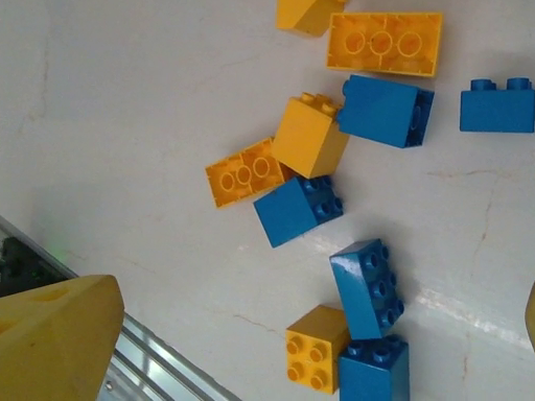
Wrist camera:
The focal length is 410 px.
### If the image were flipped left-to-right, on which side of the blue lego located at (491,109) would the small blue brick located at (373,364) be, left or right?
right

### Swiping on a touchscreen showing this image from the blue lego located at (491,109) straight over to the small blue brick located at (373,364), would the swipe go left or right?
left

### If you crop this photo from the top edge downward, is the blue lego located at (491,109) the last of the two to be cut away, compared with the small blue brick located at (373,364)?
no

